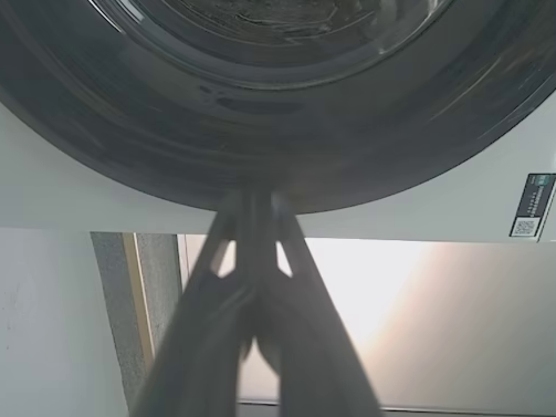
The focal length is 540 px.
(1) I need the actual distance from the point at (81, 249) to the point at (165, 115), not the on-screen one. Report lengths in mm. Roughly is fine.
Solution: Approximately 989 mm
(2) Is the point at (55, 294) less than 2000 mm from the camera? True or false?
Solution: True
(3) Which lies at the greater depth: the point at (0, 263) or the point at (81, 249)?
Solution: The point at (81, 249)
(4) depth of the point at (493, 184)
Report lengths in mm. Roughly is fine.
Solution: Approximately 444 mm
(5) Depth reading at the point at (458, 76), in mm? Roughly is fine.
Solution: Approximately 390 mm
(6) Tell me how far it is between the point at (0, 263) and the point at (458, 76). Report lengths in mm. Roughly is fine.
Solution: Approximately 861 mm
